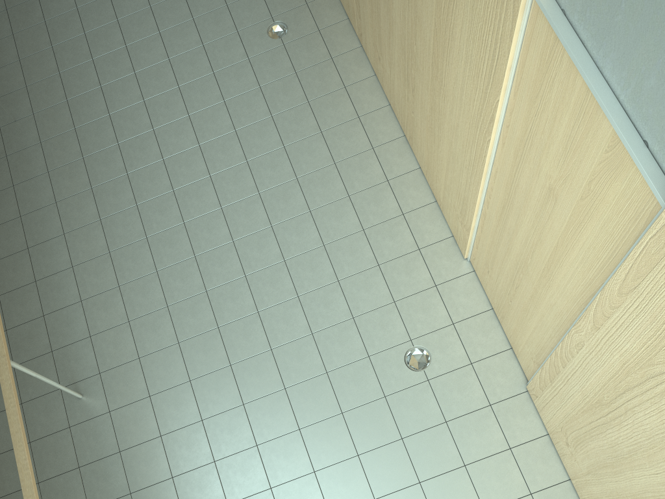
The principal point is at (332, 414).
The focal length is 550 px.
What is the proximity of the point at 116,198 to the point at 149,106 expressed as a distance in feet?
2.98

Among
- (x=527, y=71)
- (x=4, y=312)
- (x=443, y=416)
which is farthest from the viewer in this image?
(x=4, y=312)

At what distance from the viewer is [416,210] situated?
4194mm

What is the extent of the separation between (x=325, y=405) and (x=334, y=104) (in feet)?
8.34

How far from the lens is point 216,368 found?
408 centimetres

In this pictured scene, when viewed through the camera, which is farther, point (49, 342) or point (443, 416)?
point (49, 342)

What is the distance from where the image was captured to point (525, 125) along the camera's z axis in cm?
253

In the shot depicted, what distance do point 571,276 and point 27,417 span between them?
12.6 feet

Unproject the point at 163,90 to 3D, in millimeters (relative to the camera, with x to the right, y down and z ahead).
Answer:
(-1451, -2788, 4749)

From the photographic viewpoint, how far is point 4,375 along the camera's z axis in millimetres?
3306

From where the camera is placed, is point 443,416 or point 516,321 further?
point 443,416

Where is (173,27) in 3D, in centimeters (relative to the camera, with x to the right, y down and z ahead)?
(-141, -344, 490)

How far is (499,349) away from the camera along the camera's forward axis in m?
3.86

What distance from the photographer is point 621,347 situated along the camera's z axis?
237cm

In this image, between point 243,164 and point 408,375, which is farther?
point 243,164

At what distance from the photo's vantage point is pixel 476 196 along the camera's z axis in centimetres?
336

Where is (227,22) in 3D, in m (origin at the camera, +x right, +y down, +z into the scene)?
(-0.92, -3.44, 4.85)

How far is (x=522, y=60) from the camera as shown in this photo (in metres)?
2.35

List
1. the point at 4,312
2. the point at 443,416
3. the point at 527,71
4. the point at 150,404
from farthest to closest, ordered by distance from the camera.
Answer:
the point at 4,312 > the point at 150,404 > the point at 443,416 > the point at 527,71

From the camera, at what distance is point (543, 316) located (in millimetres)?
3125

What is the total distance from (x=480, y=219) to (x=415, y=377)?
1108mm

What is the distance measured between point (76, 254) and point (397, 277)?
2600 mm

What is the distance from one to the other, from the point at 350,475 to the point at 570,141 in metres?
2.33
